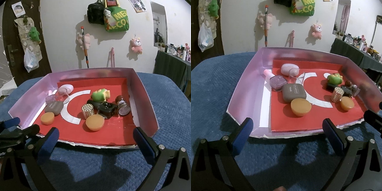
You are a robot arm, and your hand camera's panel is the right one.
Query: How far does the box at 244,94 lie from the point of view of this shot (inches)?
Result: 5.3 in
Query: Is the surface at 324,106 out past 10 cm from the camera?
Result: yes
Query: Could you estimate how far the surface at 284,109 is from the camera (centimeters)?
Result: 17.5 cm
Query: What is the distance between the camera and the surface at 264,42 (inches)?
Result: 44.6 in
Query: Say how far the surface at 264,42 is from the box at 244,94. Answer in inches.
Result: 50.8 in
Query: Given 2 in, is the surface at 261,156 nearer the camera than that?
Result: no
